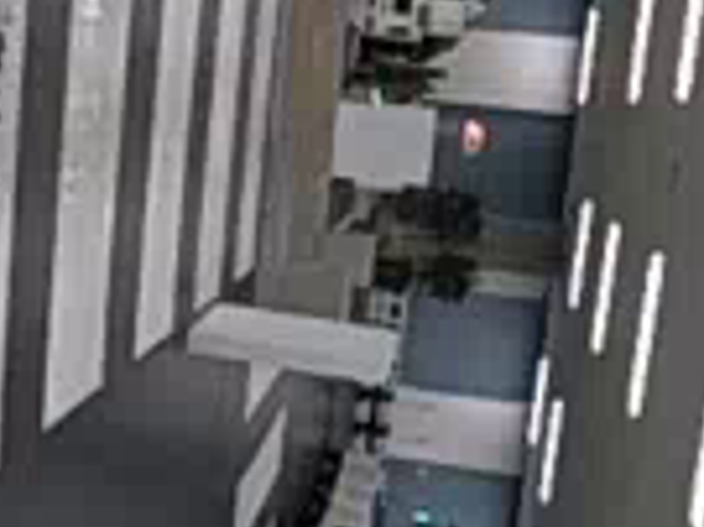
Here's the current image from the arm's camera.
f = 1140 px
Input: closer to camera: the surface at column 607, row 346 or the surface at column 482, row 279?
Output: The surface at column 607, row 346
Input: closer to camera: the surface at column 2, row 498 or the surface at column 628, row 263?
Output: The surface at column 2, row 498
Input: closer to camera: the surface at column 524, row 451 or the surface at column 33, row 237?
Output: The surface at column 33, row 237
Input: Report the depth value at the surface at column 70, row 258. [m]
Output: 3.25 m
